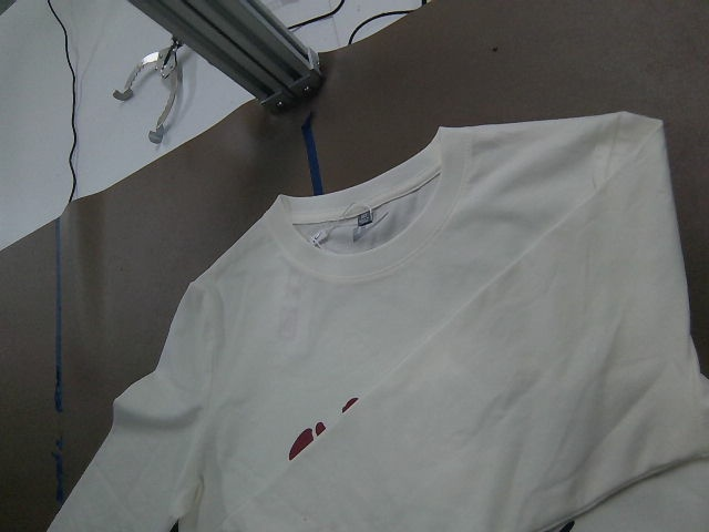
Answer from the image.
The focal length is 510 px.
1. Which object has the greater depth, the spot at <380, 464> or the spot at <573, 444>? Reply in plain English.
Probably the spot at <380, 464>.
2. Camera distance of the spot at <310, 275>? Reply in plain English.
I'd say 0.465 m.
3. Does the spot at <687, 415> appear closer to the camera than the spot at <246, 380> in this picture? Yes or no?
Yes.
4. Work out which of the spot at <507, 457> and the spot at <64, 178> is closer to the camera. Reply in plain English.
The spot at <507, 457> is closer.
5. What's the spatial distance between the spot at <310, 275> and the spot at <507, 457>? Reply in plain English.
My estimate is 0.221 m.
